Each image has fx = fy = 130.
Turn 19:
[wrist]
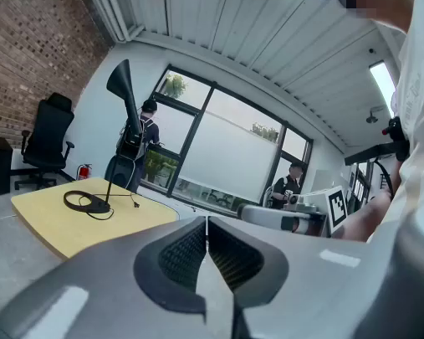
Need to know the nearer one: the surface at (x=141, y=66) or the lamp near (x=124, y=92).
The lamp near (x=124, y=92).

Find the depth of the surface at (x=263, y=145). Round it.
237 cm.

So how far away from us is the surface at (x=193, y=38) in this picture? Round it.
140 cm.

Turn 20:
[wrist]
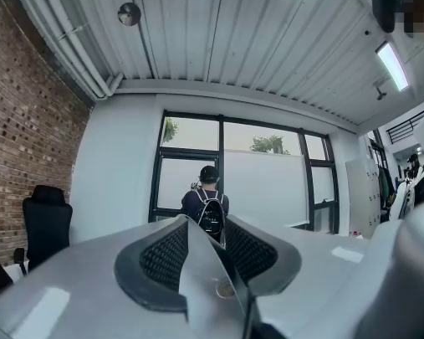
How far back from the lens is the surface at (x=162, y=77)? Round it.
148 cm.

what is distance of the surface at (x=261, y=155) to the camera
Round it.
201 cm.

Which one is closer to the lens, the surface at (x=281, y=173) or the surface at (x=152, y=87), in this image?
The surface at (x=152, y=87).

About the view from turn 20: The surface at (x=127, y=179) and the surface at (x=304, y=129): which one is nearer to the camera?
The surface at (x=127, y=179).

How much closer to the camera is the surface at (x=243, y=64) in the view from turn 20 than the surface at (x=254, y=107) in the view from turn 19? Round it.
96 cm.

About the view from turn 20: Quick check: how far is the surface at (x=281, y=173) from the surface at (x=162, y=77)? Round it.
243 cm.

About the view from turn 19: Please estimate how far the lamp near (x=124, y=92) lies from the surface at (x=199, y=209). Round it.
202 cm.

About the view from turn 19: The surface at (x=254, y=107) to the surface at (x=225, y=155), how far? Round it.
113 cm.

